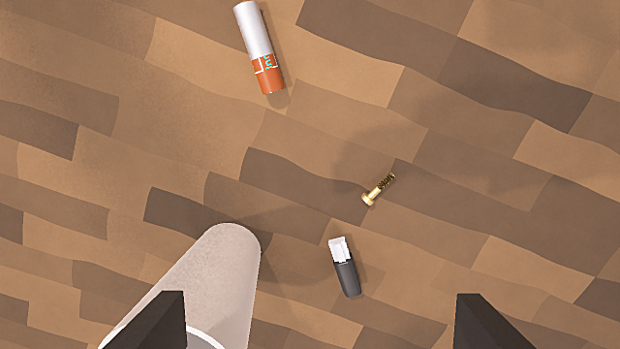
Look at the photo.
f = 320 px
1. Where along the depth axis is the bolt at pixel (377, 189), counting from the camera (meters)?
0.216
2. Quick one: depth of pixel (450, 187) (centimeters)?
22.1
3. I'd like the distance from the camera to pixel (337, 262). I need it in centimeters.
23.1
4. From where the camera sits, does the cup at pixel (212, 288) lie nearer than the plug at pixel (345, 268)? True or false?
True
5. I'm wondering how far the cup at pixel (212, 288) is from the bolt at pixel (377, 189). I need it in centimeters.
11.9
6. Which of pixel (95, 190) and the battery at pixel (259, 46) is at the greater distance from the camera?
pixel (95, 190)
